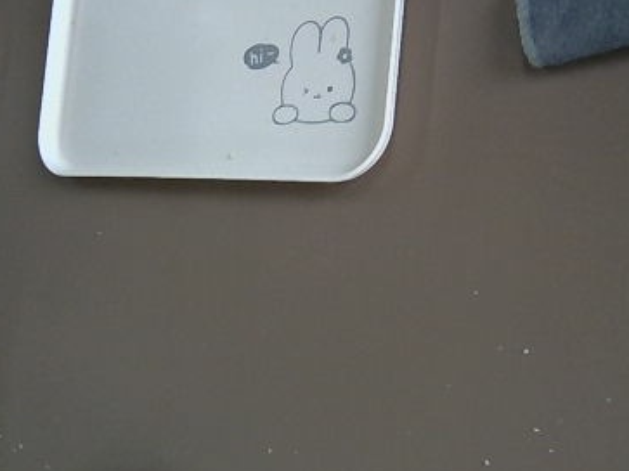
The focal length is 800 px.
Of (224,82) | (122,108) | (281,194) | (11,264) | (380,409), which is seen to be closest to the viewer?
(380,409)

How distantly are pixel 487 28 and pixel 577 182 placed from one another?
9.5 cm

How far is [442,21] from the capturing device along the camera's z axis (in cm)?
42.5

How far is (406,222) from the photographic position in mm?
427

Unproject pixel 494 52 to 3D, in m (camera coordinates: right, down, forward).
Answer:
(0.092, -0.093, 0.406)

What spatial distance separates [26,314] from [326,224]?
0.938 ft

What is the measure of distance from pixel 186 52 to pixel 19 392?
0.950ft

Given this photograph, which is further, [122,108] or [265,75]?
[122,108]

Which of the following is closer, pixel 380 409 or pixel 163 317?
pixel 380 409

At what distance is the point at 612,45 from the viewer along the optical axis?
364mm

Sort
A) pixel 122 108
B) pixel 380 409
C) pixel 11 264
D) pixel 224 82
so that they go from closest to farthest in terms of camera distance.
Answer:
pixel 380 409
pixel 224 82
pixel 122 108
pixel 11 264

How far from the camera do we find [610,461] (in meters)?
0.36

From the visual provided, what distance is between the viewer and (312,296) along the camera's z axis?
459mm

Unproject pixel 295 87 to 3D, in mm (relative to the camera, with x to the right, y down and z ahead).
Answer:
(-11, -88, 477)

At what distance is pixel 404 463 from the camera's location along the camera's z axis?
41.5 centimetres

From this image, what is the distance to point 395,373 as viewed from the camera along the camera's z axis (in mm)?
423

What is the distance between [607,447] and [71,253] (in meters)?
0.40

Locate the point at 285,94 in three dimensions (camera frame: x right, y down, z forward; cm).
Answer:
(-1.8, -8.5, 48.1)

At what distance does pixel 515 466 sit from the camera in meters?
0.38

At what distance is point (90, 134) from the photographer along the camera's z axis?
1.922 feet

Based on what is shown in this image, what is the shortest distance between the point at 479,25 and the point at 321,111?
10.3 centimetres

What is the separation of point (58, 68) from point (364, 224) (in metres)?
0.30

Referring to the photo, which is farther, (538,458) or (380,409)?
(380,409)
